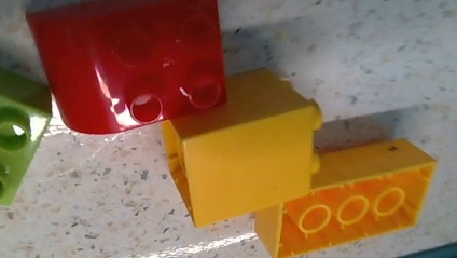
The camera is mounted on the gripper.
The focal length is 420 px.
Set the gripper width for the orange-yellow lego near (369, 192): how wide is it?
3.6 centimeters
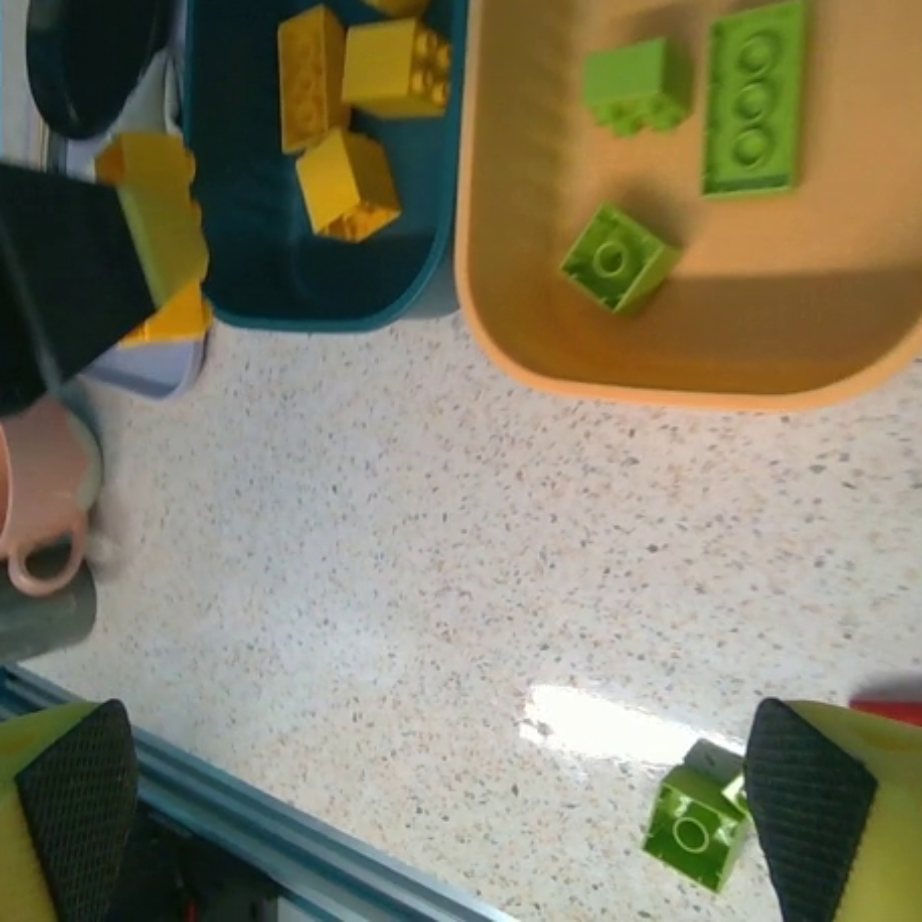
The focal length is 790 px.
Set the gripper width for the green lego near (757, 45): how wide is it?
3.2 centimeters
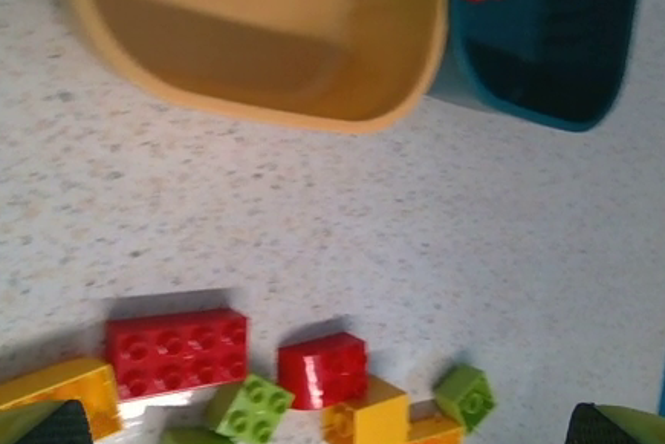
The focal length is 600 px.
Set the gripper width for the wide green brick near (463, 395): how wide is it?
4.0 centimeters
